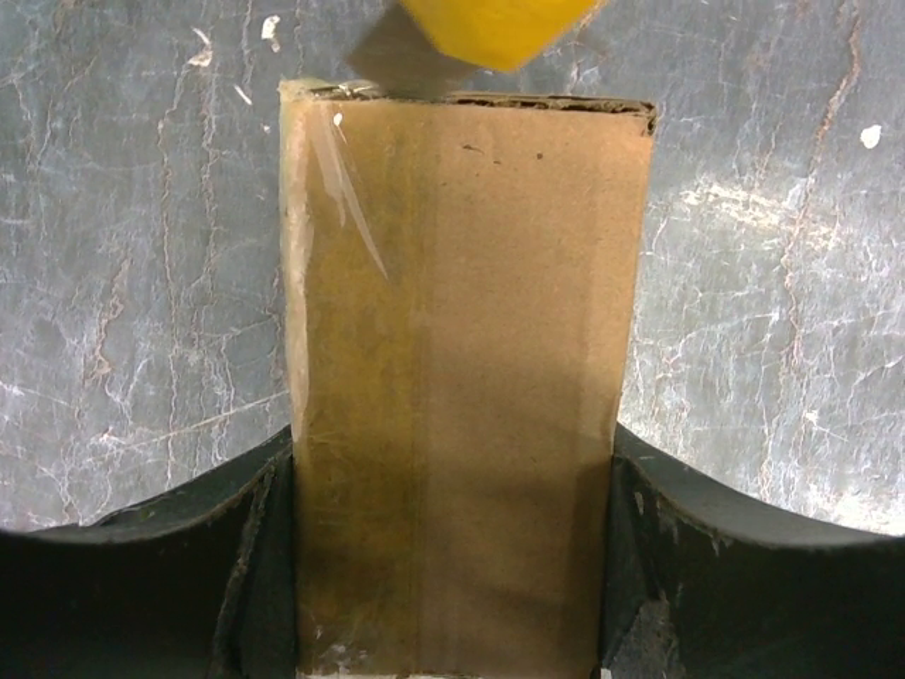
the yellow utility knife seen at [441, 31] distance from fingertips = 9.9 cm.
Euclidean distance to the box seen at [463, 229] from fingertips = 6.9 cm.
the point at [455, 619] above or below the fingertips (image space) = Below.
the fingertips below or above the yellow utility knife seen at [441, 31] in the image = Below.
